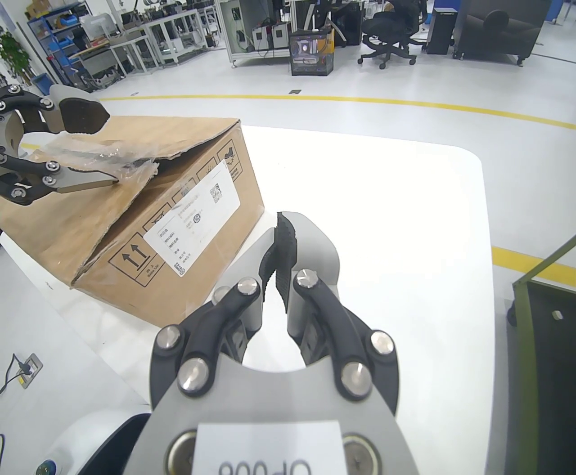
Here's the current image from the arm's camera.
Question: How long is the white label in actual size in cm?
Answer: About 12.7 centimetres

